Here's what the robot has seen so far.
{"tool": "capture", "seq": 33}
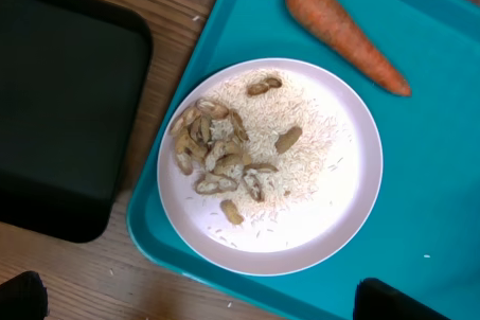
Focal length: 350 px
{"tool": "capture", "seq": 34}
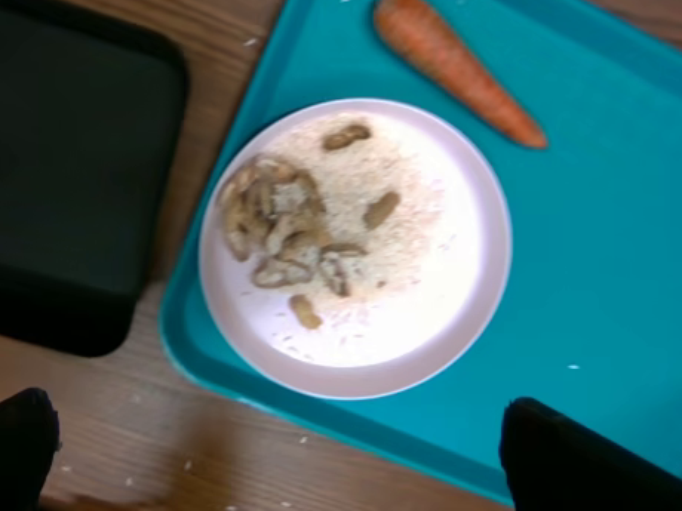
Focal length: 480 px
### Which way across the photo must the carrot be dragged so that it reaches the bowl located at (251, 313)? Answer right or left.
Left

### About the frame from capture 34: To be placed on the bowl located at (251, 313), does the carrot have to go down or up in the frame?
Down

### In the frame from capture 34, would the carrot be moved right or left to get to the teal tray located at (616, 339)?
Right

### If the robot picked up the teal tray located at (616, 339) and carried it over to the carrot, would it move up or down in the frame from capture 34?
Up

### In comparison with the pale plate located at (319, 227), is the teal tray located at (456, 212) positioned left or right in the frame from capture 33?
Right

